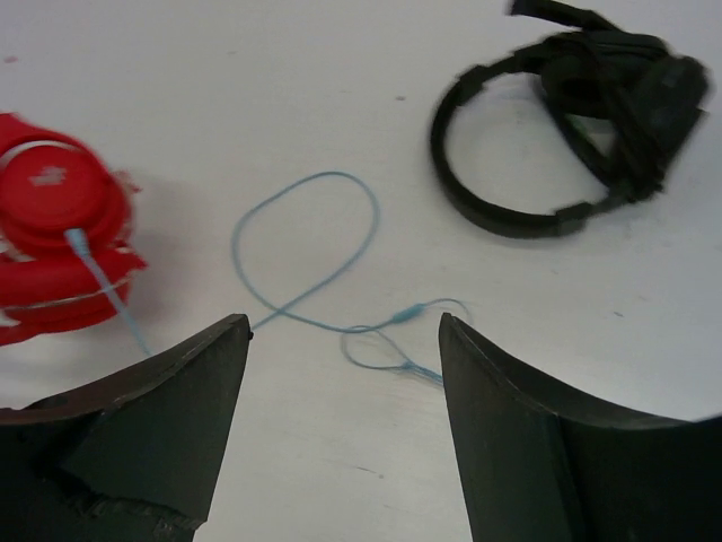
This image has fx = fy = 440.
If the gripper moves 8 centimetres in the direction it points, is it still short of the red headphones near x=59, y=189, or not? (Y/N)
Y
Is the red headphones near x=59, y=189 to the gripper's left or to its right?
My answer: left.
